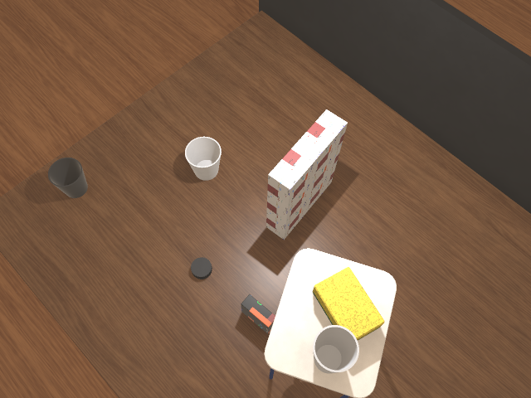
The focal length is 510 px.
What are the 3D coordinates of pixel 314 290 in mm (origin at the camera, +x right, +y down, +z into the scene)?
(82, 156, 875)

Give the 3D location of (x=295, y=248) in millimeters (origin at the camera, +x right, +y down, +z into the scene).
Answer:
(72, 118, 1229)

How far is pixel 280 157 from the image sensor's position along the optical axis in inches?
52.73

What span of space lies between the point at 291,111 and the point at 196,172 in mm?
328

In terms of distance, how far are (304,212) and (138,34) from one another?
1.928 meters

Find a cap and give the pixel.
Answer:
(201, 268)

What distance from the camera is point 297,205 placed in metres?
1.135

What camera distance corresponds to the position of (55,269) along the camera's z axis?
1197mm

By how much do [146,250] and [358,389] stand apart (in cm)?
61.5

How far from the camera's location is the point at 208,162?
4.348ft

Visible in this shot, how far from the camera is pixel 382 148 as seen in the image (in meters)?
1.355

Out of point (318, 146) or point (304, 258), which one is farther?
point (318, 146)

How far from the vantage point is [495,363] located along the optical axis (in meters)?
1.117

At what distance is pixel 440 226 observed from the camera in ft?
4.128

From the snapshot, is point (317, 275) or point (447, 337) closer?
point (317, 275)

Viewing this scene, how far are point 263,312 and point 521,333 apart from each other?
0.581 meters

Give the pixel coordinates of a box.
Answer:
(258, 313)

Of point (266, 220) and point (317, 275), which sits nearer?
point (317, 275)

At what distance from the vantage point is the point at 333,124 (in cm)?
106.7
